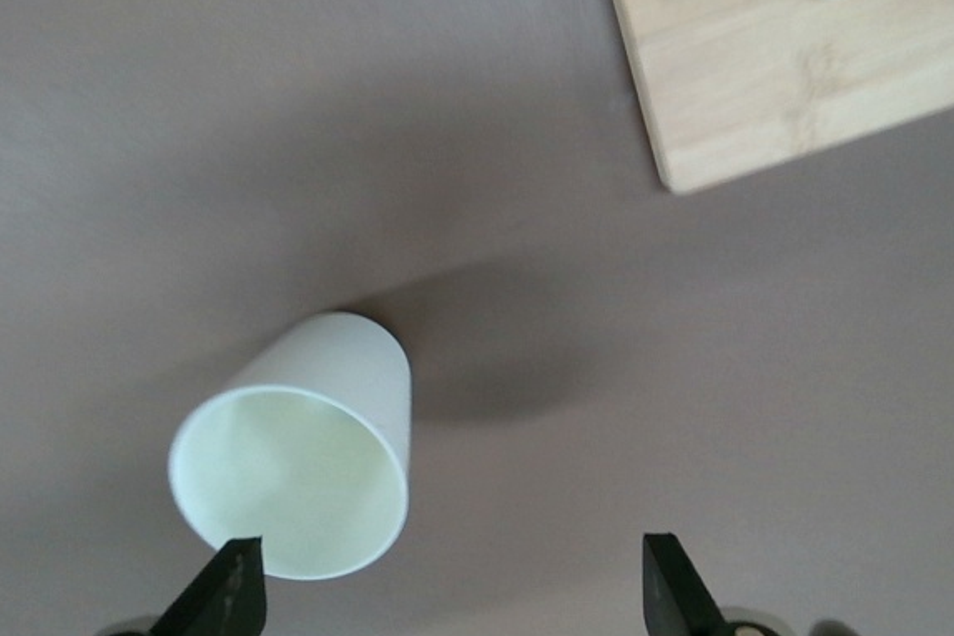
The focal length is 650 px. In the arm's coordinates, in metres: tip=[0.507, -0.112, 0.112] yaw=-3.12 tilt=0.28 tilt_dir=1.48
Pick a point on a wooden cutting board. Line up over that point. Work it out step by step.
Wooden cutting board: at (760, 75)
Spot straight below the gripper: (476, 345)
Gap right in the image ≈ 0.099 m
Gap up in the image ≈ 0.108 m
Image right, in the arm's axes = (cos(yaw), sin(yaw)) = (cos(-3.12), sin(-3.12)) = (-1.000, -0.022)
Image up, in the arm's axes = (-sin(yaw), cos(yaw)) = (0.022, -1.000)
Move = gap right · image right + gap up · image up = 0.099 · (-1.000, -0.022) + 0.108 · (0.022, -1.000) = (-0.097, -0.110) m
Target = tip + move = (0.507, -0.112) + (-0.097, -0.110) = (0.410, -0.222) m
Length of the move = √((-0.097)² + (-0.110)²) = 0.147 m
Lined up to begin with (within 0.02 m)? 0.147 ≥ 0.02, so no
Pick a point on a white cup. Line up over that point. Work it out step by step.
White cup: at (295, 459)
Spot straight below the gripper: (476, 345)
Gap right in the image ≈ -0.071 m
Gap up in the image ≈ -0.034 m
Image right, in the arm's axes = (cos(yaw), sin(yaw)) = (cos(-3.12), sin(-3.12)) = (-1.000, -0.022)
Image up, in the arm's axes = (-sin(yaw), cos(yaw)) = (0.022, -1.000)
Move = gap right · image right + gap up · image up = -0.071 · (-1.000, -0.022) + (-0.034) · (0.022, -1.000) = (0.070, 0.036) m
Target = tip + move = (0.507, -0.112) + (0.070, 0.036) = (0.577, -0.076) m
Length of the move = √(0.070² + 0.036²) = 0.079 m
Lined up to begin with (within 0.02 m)? 0.079 ≥ 0.02, so no
